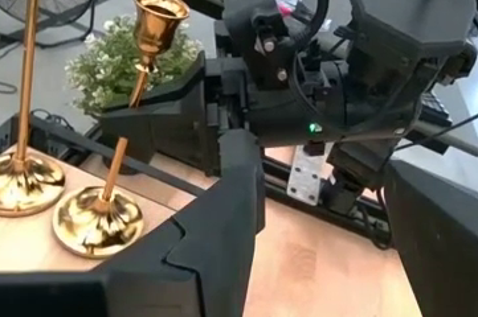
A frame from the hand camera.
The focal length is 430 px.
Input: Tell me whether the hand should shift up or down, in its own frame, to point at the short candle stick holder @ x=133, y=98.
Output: down
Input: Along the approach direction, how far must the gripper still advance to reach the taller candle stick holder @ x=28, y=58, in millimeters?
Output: 176
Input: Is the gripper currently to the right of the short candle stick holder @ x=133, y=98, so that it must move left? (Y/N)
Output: Y
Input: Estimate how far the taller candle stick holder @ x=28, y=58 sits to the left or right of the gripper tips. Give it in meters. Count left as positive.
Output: 0.175
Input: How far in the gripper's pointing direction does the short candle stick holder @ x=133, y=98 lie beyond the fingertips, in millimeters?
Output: 174
